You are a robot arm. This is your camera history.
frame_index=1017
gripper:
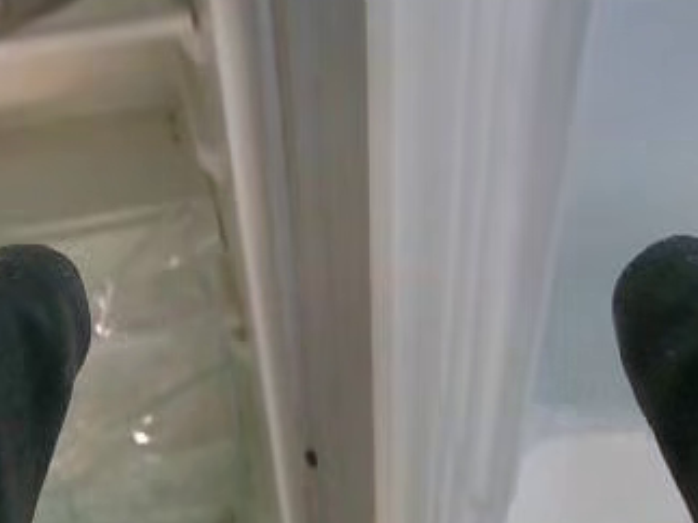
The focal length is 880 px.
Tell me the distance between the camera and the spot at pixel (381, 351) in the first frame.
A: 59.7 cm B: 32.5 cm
B
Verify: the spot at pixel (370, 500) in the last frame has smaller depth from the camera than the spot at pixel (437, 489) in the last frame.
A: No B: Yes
A
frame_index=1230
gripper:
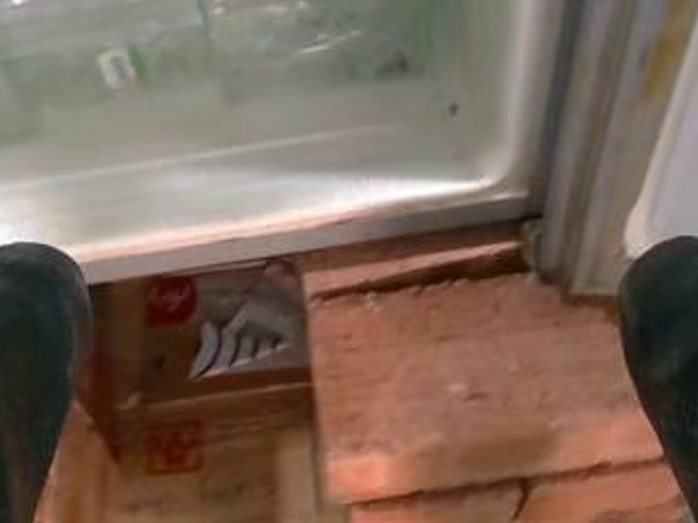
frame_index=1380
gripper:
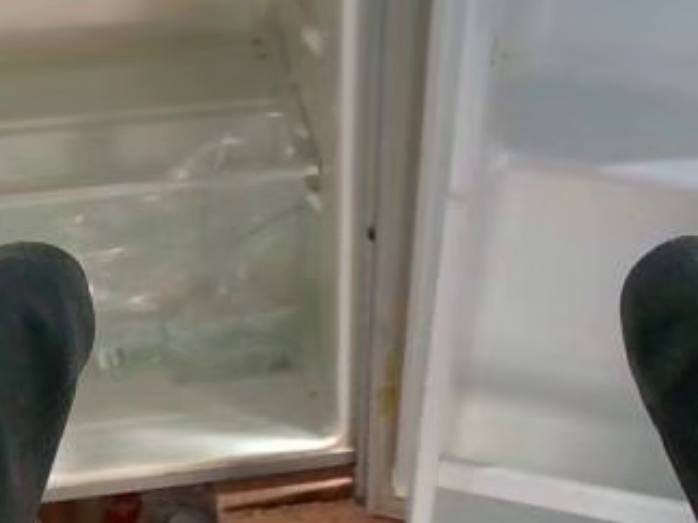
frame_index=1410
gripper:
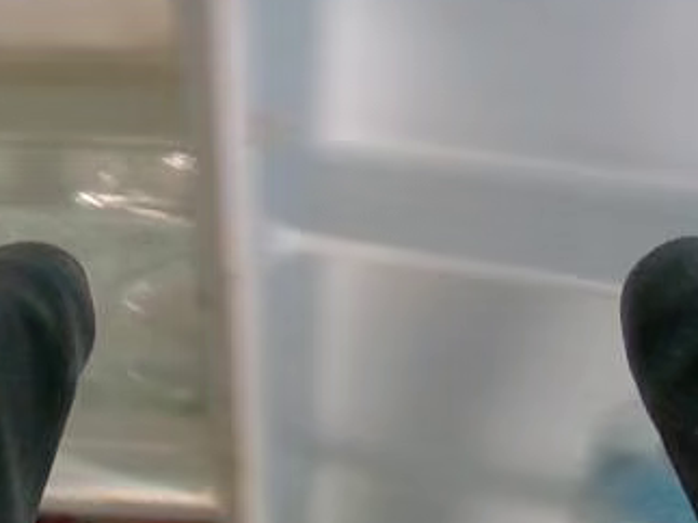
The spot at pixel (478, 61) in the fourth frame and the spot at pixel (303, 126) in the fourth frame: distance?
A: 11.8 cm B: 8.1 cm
B
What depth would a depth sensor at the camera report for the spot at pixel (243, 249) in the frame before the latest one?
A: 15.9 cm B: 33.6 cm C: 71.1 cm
C
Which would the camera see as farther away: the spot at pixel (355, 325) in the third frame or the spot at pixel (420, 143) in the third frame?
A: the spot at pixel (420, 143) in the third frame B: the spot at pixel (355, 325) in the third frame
B
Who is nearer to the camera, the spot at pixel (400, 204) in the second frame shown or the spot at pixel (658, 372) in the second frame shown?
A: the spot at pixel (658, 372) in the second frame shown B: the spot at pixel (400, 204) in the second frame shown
A
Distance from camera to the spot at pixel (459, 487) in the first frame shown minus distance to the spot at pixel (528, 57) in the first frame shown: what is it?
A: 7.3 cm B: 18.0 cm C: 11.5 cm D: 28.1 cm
C
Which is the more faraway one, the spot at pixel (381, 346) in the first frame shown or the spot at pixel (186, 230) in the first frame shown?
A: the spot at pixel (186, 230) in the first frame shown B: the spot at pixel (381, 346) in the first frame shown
A
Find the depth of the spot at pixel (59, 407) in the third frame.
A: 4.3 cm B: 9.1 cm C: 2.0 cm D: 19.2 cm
B
